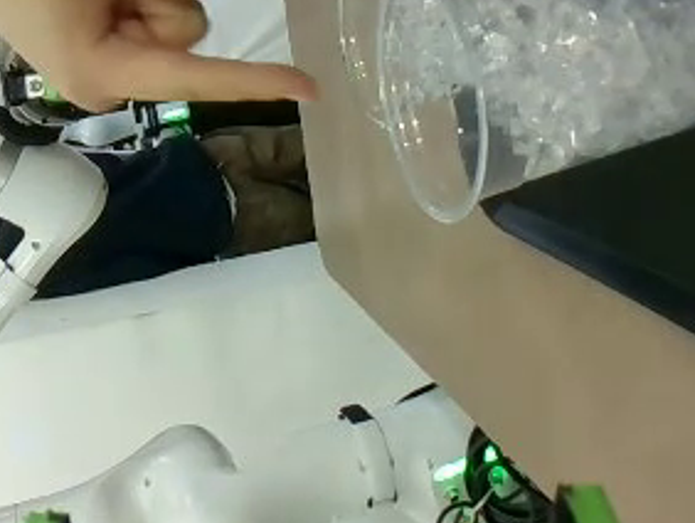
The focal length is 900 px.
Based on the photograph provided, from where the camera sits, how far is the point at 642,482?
1.878ft

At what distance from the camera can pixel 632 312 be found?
0.55 m

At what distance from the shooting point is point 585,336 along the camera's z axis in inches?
24.32

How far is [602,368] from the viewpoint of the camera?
60.0cm

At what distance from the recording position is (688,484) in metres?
0.51

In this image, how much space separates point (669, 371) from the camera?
0.52 meters

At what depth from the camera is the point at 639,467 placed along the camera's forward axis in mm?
572

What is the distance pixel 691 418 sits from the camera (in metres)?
0.50

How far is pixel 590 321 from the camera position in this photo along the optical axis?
0.61 m
